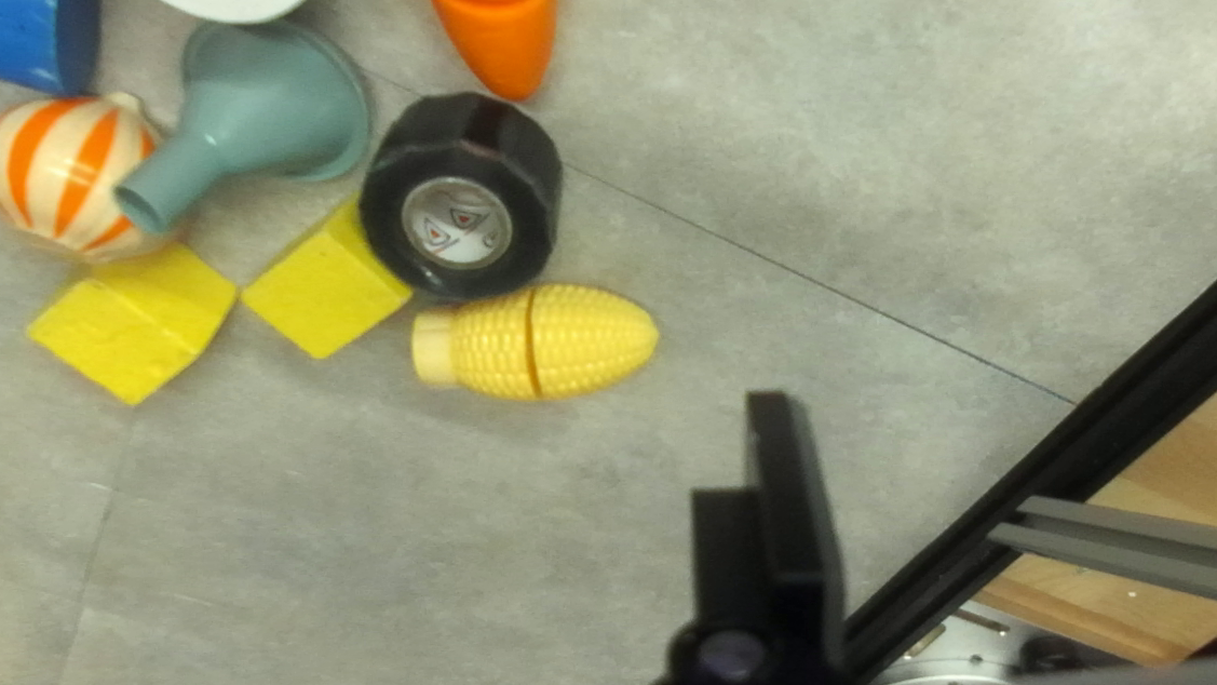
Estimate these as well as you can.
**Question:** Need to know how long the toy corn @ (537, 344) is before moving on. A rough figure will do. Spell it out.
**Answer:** eight centimetres

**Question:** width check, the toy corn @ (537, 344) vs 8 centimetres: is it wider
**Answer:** no

